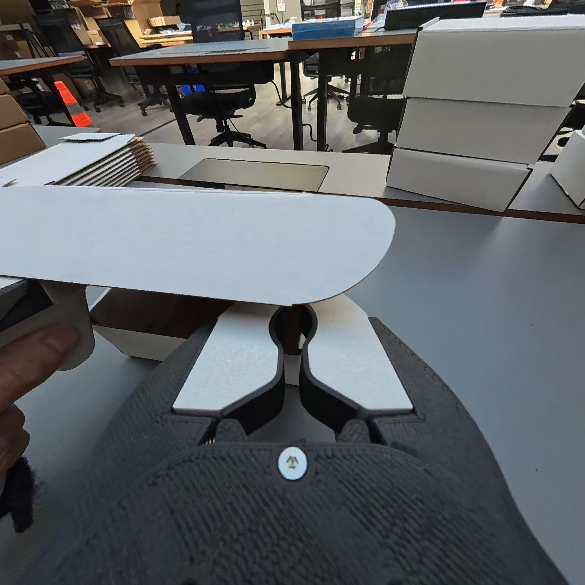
Operator: From the camera, how far is the spot at pixel (404, 371)? I need it in millimetres. Answer in a sentence.
Robot: In camera coordinates, the spot at pixel (404, 371) has a depth of 74 mm.
Operator: From the camera, how far is the spot at pixel (158, 312)? I need it in millimetres. Answer in a sentence.
Robot: In camera coordinates, the spot at pixel (158, 312) has a depth of 203 mm.
Operator: From the camera, how far is the spot at pixel (113, 13)? I need it in millimetres. Answer in a sentence.
Robot: In camera coordinates, the spot at pixel (113, 13) has a depth of 3439 mm.
Operator: From the camera, how far is the spot at pixel (538, 523)? I need it in millimetres. Answer in a sentence.
Robot: In camera coordinates, the spot at pixel (538, 523) has a depth of 126 mm.
Operator: From the camera, how far is the spot at pixel (208, 183)? I need it in millimetres. Answer in a sentence.
Robot: In camera coordinates, the spot at pixel (208, 183) has a depth of 421 mm.
Operator: From the camera, how far is the spot at pixel (189, 579)? I need it in millimetres. Answer in a sentence.
Robot: In camera coordinates, the spot at pixel (189, 579) has a depth of 37 mm.
Operator: Give me the direct distance from the spot at pixel (113, 13) to the spot at pixel (404, 371). I need it in millimetres. Answer in a sentence.
Robot: The distance from the spot at pixel (113, 13) to the spot at pixel (404, 371) is 5762 mm.
